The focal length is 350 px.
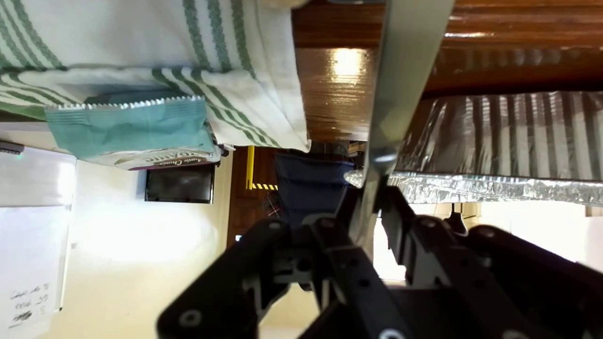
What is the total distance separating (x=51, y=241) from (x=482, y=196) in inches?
112.83

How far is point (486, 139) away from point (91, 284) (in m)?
3.347

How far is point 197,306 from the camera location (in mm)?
86

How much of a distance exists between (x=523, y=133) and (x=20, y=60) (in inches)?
11.94

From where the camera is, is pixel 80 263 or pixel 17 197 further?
pixel 80 263

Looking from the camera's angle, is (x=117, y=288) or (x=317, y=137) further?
(x=117, y=288)

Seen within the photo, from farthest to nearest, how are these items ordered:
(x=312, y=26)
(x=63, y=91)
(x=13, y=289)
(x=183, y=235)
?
(x=183, y=235) > (x=13, y=289) > (x=63, y=91) > (x=312, y=26)

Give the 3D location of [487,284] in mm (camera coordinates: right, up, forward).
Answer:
(46, -29, 87)

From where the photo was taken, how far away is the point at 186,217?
4.307 meters

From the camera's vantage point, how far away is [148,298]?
3.525 meters

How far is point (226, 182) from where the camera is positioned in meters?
5.605

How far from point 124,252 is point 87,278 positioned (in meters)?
0.449

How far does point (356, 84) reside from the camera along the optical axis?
9.40 inches

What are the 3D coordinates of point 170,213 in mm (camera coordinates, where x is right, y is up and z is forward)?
(-1531, -489, 3978)

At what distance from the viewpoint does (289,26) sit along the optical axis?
6.93 inches

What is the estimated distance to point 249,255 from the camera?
106 millimetres

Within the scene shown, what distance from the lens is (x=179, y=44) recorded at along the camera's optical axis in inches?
7.47

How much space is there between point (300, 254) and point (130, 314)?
378.0cm

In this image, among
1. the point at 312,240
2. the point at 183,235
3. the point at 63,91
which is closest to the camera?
the point at 312,240

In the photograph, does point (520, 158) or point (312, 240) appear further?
point (520, 158)

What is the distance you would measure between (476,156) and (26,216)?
280.0cm

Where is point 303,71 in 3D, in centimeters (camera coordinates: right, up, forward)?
(0.0, 6.3, 22.2)

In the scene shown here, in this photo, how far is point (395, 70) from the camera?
113 millimetres
